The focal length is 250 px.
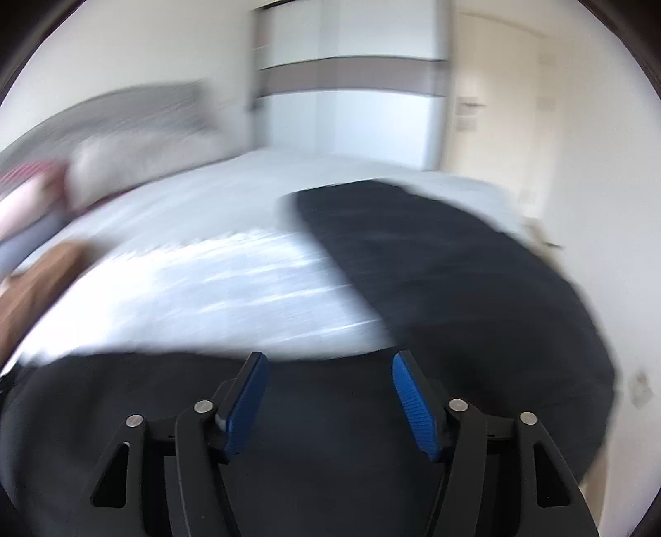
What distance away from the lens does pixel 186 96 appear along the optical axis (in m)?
1.258

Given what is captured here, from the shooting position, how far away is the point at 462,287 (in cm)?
23.5

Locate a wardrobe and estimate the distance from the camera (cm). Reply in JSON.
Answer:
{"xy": [351, 83], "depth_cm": 152.1}

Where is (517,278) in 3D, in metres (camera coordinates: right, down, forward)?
(0.204, -0.012, 0.227)

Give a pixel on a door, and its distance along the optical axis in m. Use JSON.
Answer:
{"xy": [496, 103], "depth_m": 1.423}

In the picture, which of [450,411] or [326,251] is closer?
[450,411]

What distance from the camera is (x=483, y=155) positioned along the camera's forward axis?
69.36 inches

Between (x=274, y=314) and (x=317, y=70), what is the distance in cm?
226.0

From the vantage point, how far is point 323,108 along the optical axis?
5.711 feet

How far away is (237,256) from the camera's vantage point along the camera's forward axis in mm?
385

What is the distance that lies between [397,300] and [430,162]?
178.5 cm

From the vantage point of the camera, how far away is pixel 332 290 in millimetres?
329

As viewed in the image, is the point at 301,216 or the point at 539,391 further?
the point at 301,216

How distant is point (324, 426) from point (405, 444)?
2.39 inches

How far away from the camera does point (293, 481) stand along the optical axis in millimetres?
134

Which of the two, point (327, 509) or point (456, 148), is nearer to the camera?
point (327, 509)

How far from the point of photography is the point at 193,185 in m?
0.765

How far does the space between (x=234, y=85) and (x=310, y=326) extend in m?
2.495

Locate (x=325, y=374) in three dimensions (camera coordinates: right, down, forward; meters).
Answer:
(-0.006, 0.069, 0.202)
